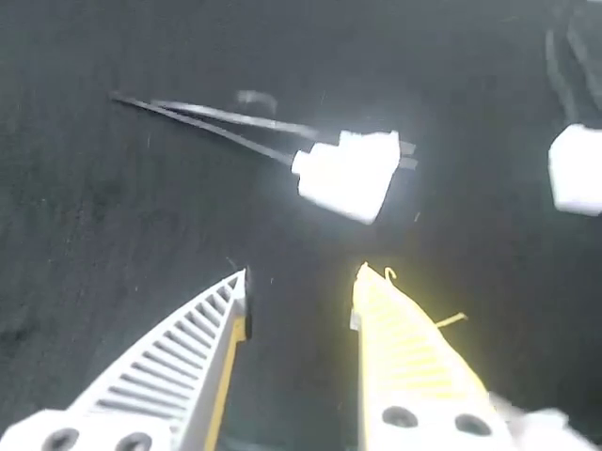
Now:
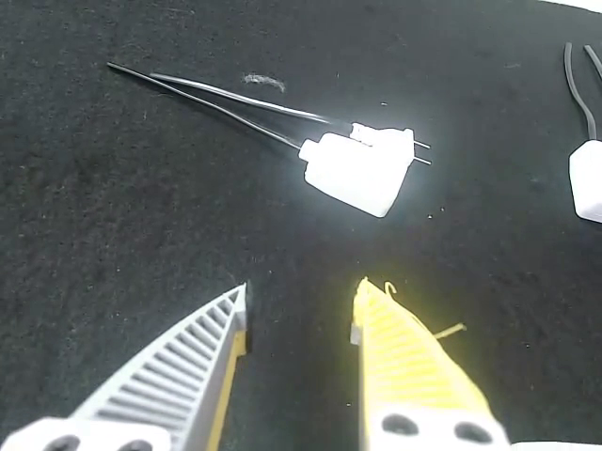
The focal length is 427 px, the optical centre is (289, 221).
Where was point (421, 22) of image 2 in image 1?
[402, 27]
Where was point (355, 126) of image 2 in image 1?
[342, 134]
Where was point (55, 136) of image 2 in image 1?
[70, 167]
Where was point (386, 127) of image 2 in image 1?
[372, 131]
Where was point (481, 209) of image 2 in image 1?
[464, 205]
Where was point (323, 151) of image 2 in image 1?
[314, 161]
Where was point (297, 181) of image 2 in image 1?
[291, 195]
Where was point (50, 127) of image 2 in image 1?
[65, 158]
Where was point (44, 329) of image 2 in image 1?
[77, 342]
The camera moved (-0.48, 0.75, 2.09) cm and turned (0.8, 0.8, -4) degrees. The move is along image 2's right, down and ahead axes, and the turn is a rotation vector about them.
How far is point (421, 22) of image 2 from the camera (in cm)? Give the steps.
Same point in image 1: (402, 27)
Lens distortion: small
Corrected for the turn = (402, 27) rotated by (-0.8, -0.8, 4) degrees = (408, 43)
Shift in y = 43 - 22 = 21 px
Pixels from centre = 43 - 221 = -178 px
Depth = (focal length · move down - pixels from centre · move ahead) / shift = (427 · 0.75 - (-178) · 2.09) / 21 = (320.25 - (-372.02)) / 21 = 692.27 / 21 = 33.0 cm
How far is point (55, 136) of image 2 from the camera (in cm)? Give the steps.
Same point in image 1: (70, 167)
Lens distortion: small
Corrected for the turn = (70, 167) rotated by (-0.8, -0.8, 4) degrees = (67, 157)
Shift in y = 157 - 136 = 21 px
Pixels from centre = 157 - 221 = -64 px
Depth = (focal length · move down - pixels from centre · move ahead) / shift = (427 · 0.75 - (-64) · 2.09) / 21 = (320.25 - (-133.76)) / 21 = 454.01 / 21 = 21.6 cm
